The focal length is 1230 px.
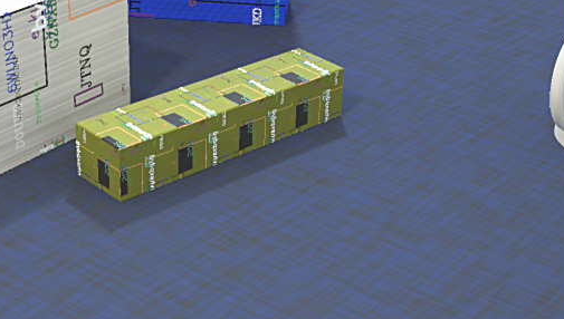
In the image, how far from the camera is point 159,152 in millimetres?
753

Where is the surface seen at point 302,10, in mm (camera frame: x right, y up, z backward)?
(17, 126, -1040)

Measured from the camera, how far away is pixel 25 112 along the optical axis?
2.533 ft

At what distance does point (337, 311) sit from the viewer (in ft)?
2.147

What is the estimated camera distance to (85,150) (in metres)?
0.759

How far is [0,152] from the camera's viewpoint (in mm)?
766

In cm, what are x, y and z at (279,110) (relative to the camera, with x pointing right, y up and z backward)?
(-0.1, 3.2, -81.6)

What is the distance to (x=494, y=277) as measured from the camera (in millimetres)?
689

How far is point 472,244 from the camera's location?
0.719 meters

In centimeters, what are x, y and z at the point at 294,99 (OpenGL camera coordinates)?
(0.8, 4.0, -82.2)

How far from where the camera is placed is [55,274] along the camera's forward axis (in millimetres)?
676

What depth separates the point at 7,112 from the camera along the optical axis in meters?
0.760
